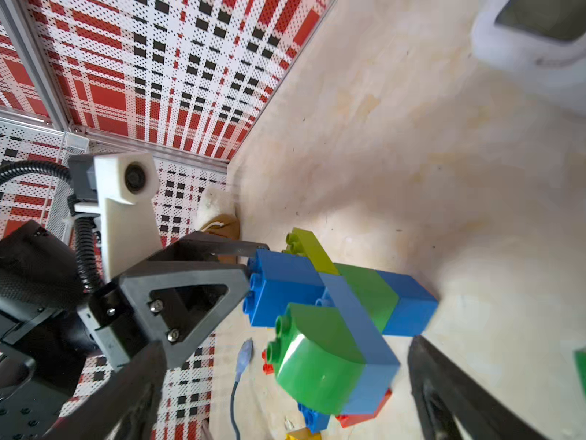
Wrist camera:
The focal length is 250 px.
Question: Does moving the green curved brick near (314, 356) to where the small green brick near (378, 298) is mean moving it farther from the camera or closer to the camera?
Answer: farther

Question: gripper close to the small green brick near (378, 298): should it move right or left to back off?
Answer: left

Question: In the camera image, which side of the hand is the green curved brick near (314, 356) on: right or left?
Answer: right

